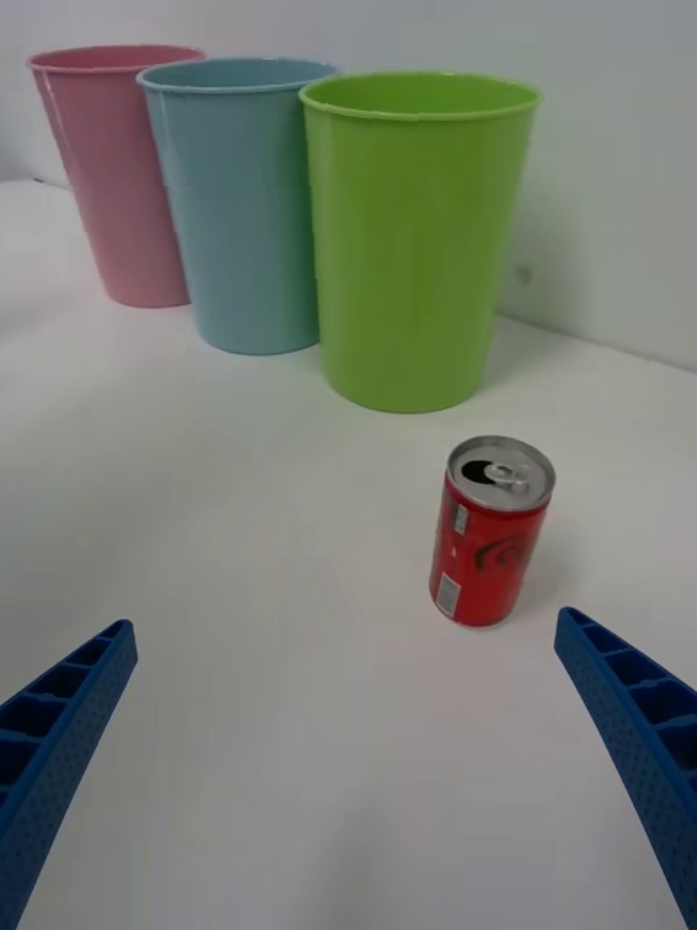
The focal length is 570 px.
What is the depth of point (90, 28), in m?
0.733
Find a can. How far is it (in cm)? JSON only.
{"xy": [492, 509], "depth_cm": 26.2}
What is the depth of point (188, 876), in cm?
24.0
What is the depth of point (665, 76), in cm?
42.4
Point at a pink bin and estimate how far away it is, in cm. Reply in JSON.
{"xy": [100, 124], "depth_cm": 50.2}
